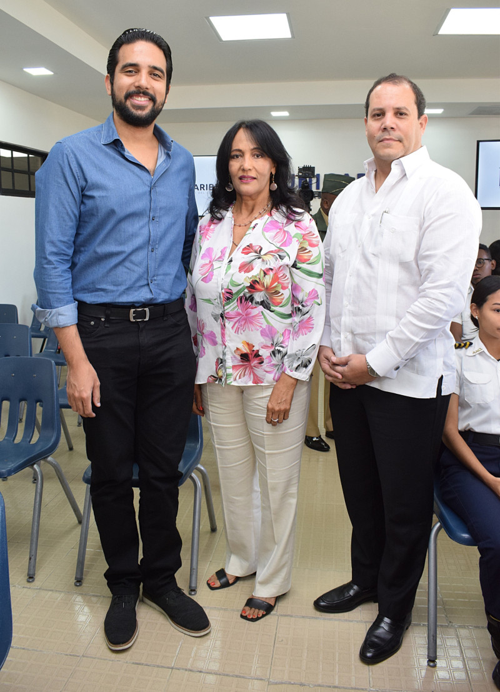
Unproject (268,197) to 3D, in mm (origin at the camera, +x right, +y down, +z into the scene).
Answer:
(62, -502, 1917)

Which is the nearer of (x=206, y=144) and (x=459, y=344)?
(x=459, y=344)

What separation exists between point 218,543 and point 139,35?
2.00 metres

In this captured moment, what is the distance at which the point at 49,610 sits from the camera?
6.83ft

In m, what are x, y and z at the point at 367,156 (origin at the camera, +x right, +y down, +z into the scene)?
(1.63, -2.62, 7.84)

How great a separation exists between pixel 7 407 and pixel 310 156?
5430 mm

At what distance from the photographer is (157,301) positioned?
1828 mm

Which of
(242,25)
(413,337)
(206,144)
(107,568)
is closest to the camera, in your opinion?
(413,337)

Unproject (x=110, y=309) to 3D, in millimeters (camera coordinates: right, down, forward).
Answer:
(-435, -115, 1775)

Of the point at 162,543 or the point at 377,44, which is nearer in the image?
the point at 162,543

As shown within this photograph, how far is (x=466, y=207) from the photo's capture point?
1.55 metres

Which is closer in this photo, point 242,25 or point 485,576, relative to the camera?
point 485,576

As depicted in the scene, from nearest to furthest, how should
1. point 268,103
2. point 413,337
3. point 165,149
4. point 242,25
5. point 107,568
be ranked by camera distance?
point 413,337 < point 165,149 < point 107,568 < point 242,25 < point 268,103

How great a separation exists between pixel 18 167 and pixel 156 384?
16.0ft

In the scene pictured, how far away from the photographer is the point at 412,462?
5.66ft

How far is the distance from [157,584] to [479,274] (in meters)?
2.70

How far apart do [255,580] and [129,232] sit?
4.37ft

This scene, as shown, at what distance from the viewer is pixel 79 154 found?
1.68 m

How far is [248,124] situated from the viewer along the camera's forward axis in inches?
72.2

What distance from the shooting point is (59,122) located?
6.60 metres

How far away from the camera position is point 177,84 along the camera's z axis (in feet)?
22.4

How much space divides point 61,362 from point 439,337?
2.88 metres

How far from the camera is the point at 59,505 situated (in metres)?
2.90
